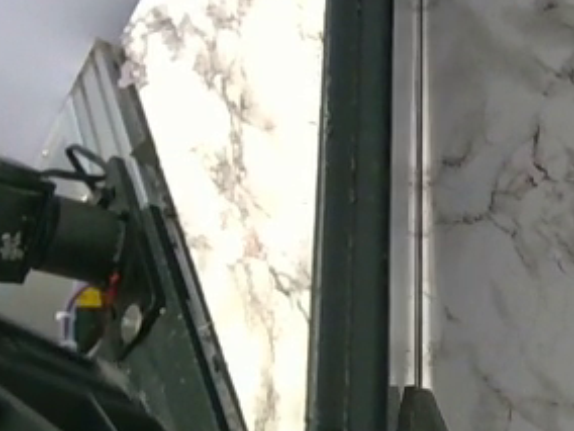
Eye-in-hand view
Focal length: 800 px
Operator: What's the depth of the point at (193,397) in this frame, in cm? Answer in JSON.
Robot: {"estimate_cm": 53.4}
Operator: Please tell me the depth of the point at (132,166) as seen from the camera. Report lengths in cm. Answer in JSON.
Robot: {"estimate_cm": 72.4}
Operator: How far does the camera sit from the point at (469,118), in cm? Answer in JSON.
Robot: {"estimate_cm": 38.7}
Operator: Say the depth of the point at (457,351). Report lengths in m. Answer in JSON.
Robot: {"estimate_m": 0.350}
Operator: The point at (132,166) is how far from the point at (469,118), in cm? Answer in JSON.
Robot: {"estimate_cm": 40.3}
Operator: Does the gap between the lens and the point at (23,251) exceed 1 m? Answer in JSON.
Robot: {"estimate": false}
